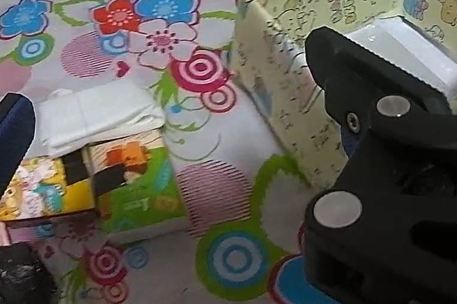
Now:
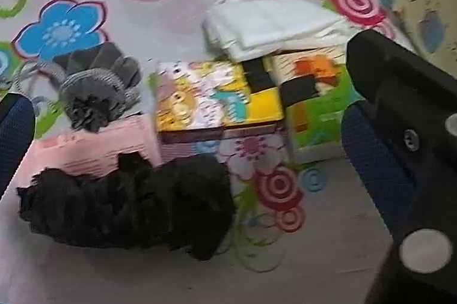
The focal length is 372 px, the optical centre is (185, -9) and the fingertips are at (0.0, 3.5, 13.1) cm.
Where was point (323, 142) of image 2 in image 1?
[127, 228]
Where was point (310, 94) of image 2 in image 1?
[118, 183]
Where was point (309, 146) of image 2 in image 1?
[115, 232]
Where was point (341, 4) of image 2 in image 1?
[181, 73]
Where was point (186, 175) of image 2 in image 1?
[3, 262]
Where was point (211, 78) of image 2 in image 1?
[37, 172]
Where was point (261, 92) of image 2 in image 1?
[76, 184]
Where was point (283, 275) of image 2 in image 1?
out of view
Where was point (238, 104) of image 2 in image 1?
[55, 197]
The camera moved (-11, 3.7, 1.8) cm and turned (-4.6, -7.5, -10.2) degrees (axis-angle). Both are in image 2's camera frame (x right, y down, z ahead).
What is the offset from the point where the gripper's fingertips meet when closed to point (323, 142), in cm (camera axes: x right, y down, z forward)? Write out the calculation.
Same point in image 1: (127, 228)
Lens distortion: too large to triangulate
Estimated depth ≈ 18.5 cm
Right of the camera ≈ 7.7 cm
Down from the camera ≈ 8.4 cm
From the fingertips = (right, down, depth) - fingertips = (7.7, 8.4, 18.5) - (0.0, 3.5, 13.1) = (7.7, 4.9, 5.4) cm
Between the fingers? no
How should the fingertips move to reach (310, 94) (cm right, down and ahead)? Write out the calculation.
Same point in image 1: (118, 183)
Lens distortion: too large to triangulate
Estimated depth ≈ 20.9 cm
Right of the camera ≈ 7.5 cm
Down from the camera ≈ 6.2 cm
From the fingertips = (right, down, depth) - fingertips = (7.5, 6.2, 20.9) - (0.0, 3.5, 13.1) = (7.5, 2.7, 7.8) cm
Between the fingers? no
